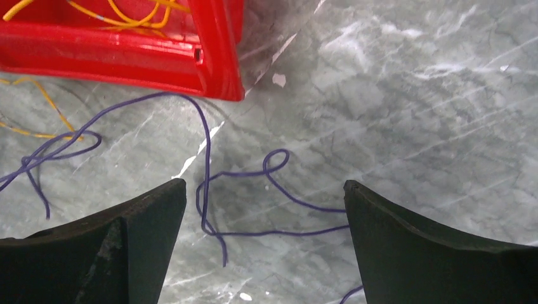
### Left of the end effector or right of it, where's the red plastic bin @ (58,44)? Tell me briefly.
Hmm, left.

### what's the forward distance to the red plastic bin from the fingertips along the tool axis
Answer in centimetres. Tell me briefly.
Roughly 1.5 cm.

